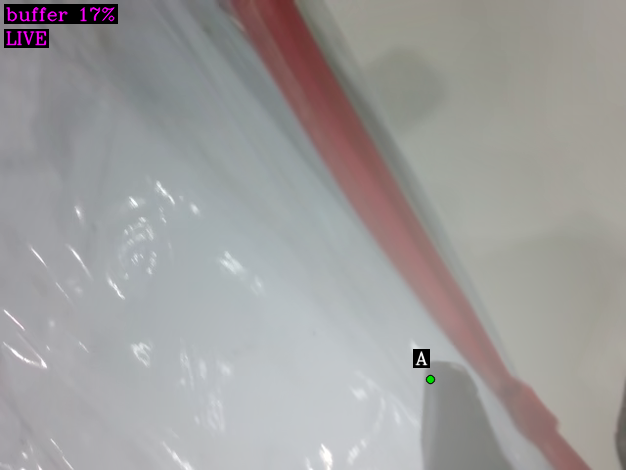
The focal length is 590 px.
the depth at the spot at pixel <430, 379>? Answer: From the lens, the spot at pixel <430, 379> is about 116 mm away.
